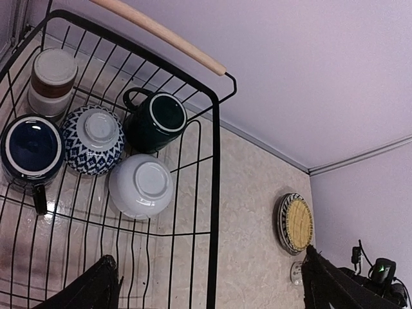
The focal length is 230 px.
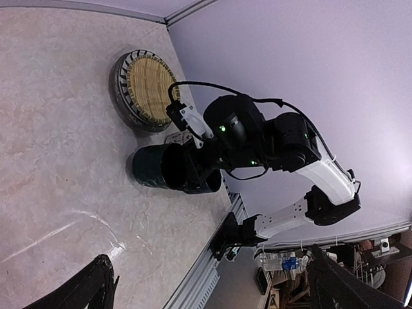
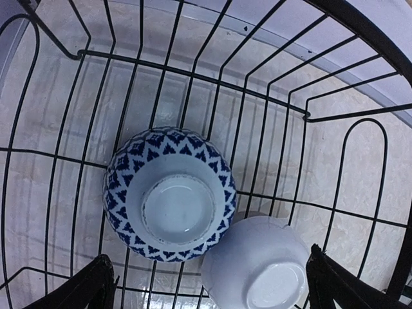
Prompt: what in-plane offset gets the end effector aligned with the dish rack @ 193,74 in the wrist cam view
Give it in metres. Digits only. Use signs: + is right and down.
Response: [-0.013, -0.065]

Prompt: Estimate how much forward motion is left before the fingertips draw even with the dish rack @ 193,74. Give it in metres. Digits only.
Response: 0.152

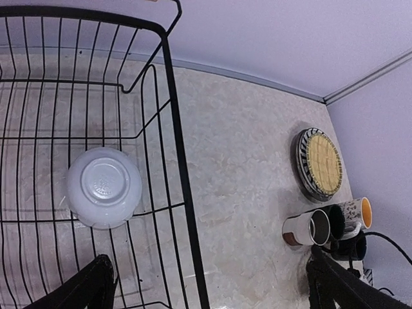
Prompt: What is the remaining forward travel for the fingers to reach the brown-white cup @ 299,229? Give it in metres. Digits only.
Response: 0.253

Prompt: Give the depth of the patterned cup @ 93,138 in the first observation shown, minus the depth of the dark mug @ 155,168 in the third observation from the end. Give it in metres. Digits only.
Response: -0.107

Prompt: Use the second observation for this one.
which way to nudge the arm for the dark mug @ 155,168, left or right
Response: left

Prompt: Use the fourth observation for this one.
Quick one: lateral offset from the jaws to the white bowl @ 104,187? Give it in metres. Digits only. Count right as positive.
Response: -0.120

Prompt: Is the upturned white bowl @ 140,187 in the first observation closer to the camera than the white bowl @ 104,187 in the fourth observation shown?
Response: no

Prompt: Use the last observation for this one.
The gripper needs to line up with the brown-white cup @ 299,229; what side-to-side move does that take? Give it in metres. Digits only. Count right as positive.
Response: +0.192

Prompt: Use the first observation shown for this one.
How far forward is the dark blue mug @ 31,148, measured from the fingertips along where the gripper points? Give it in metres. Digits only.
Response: 0.123

